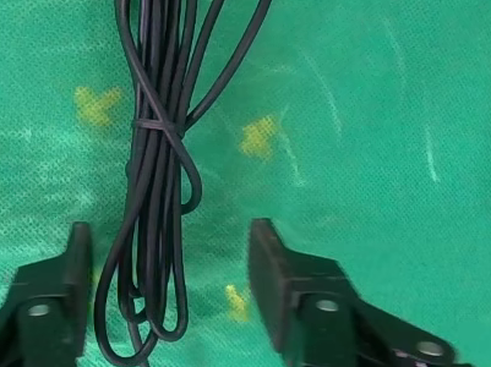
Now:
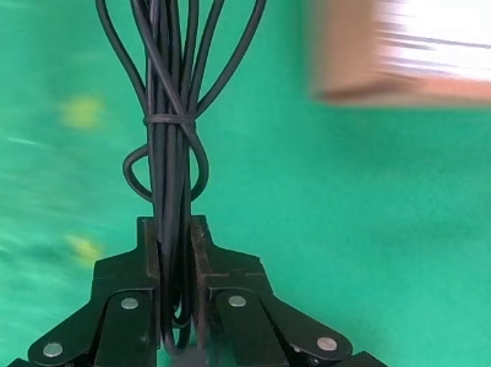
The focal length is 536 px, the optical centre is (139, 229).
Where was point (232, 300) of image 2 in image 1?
on the gripper
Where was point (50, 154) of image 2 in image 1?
[216, 182]
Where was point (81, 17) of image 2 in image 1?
[277, 16]
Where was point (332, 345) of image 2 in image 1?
on the gripper
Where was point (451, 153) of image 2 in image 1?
out of view
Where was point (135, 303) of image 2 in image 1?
on the gripper
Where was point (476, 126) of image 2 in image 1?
out of view
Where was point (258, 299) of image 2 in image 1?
on the gripper
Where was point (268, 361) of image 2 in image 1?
on the gripper
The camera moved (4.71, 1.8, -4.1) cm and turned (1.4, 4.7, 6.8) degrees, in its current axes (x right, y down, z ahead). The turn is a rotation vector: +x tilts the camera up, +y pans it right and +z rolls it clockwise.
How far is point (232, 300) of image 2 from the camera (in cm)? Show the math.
Match in image 1: it moves with the camera, so can't triangulate
Estimated depth ~ 11.6 cm
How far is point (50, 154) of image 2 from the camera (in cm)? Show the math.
Match in image 1: (216, 182)
Lens distortion: small
Without the rotation = (216, 182) rotated by (-1.4, -4.7, -6.8) degrees = (166, 189)
Shift in x = 166 - 50 = 116 px
Pixels from centre = 166 - 139 = 27 px
Depth = (focal length * move right - pixels from centre * move ahead) / shift = (536 * 4.71 - 27 * (-4.1)) / 116 = (2524.56 - (-110.7)) / 116 = 2635.26 / 116 = 22.7 cm
